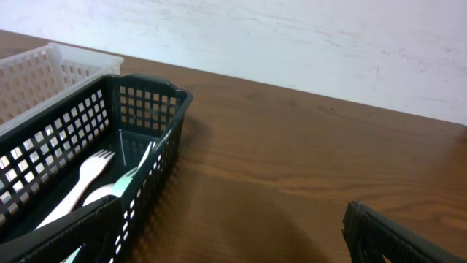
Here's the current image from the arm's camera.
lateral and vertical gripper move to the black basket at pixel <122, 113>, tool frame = Left: 0.158 m, down: 0.047 m.
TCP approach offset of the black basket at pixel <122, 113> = 0.245 m.
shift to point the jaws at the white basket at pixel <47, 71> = Left: 0.273 m, up: 0.006 m.
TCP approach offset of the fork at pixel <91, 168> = 0.162 m.
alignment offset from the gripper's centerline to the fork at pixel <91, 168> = Left: 0.167 m, down: 0.085 m.
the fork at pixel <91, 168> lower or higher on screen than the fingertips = Higher.
